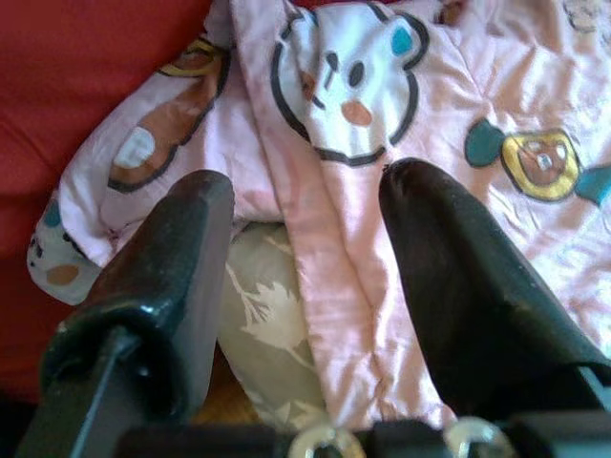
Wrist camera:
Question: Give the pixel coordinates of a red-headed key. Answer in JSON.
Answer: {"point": null}

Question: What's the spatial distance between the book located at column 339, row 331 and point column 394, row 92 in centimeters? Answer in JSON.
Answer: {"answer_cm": null}

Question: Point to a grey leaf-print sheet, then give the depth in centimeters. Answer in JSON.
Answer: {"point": [271, 334], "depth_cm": 33.7}

